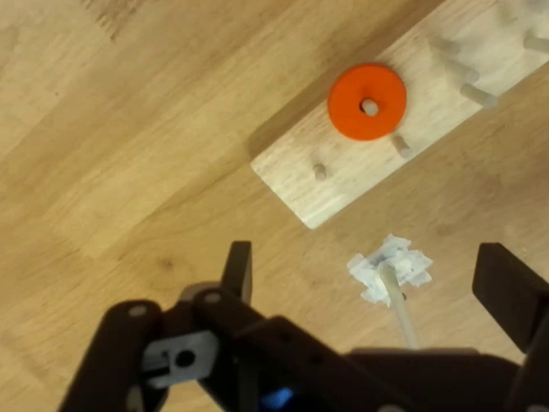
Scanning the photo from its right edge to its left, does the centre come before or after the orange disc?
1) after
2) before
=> 1)
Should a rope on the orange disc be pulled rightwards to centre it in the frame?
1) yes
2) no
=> 2)
